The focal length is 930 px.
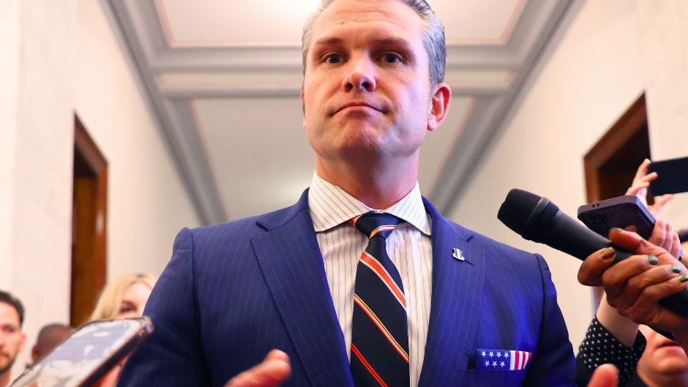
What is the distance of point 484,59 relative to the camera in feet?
24.1

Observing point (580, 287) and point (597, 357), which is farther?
point (580, 287)

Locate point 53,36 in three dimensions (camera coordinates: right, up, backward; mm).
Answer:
(-1476, 799, -4803)

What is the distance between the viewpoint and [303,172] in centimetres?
1036

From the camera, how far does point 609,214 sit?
1356mm

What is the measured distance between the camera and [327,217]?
1.65m

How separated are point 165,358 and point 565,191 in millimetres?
5645

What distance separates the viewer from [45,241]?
460 centimetres

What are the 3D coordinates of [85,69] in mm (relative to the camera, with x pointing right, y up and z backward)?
(-1602, 771, -5852)

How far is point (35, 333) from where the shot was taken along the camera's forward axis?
14.5 feet

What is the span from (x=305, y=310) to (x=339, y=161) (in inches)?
12.4

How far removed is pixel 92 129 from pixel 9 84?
191 centimetres

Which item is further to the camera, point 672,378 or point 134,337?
point 672,378

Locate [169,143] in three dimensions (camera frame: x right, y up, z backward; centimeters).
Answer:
(-170, 49, -918)

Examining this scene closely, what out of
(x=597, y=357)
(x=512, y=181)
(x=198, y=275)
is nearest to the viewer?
(x=198, y=275)

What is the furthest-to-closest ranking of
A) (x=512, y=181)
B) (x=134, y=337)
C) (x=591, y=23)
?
1. (x=512, y=181)
2. (x=591, y=23)
3. (x=134, y=337)

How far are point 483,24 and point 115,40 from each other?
104 inches

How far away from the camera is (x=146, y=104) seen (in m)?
7.95

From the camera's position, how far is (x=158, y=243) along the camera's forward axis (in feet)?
28.3

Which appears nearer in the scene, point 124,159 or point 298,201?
point 298,201

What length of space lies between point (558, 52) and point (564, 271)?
5.27 ft

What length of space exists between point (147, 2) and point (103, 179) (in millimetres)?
1242

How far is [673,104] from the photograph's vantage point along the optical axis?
4524 mm
